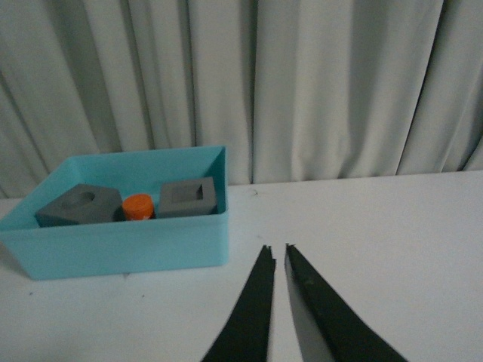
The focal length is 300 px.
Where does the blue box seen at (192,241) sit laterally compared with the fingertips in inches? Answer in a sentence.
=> The lateral offset of the blue box from the gripper fingertips is 3.1 in left.
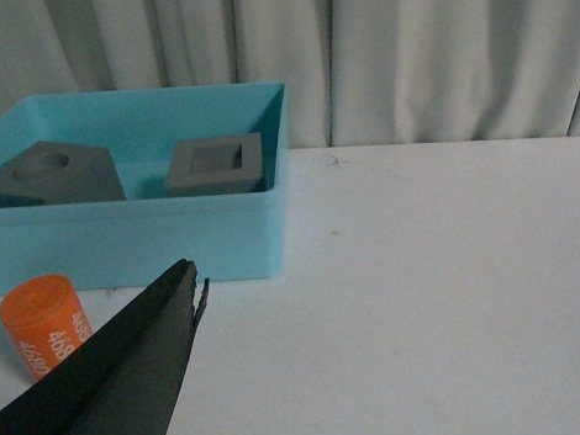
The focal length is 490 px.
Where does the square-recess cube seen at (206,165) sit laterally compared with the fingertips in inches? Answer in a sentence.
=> The lateral offset of the square-recess cube seen at (206,165) from the gripper fingertips is 5.3 in left.
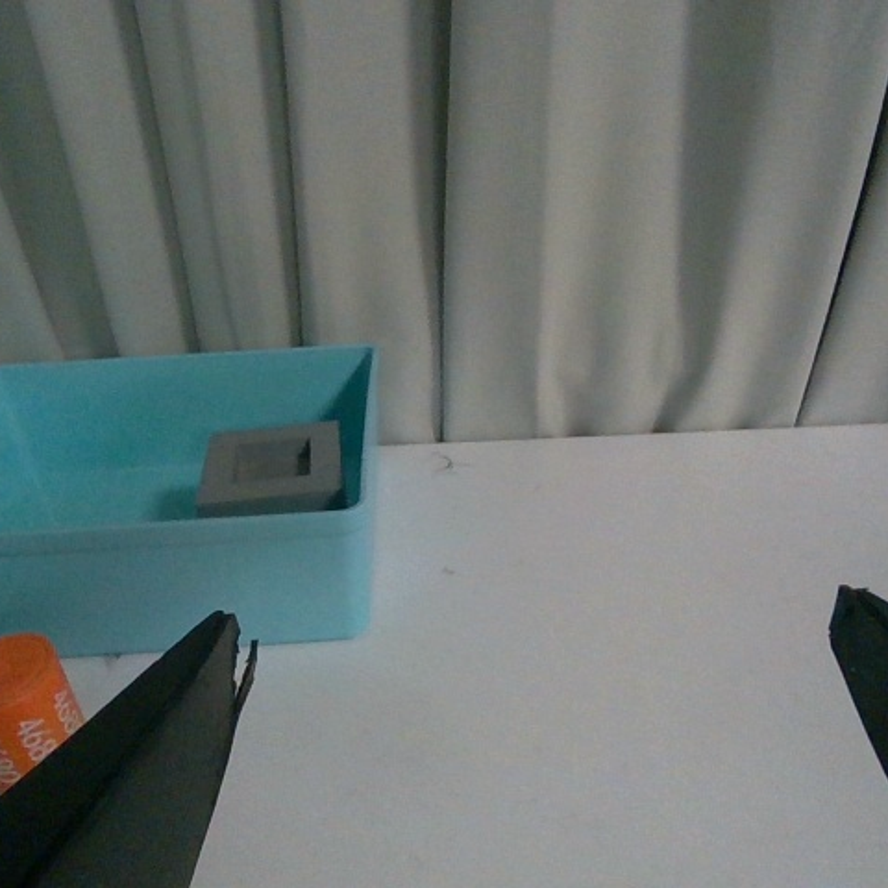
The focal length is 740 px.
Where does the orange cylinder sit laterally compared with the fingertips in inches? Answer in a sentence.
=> The lateral offset of the orange cylinder from the gripper fingertips is 8.0 in left.
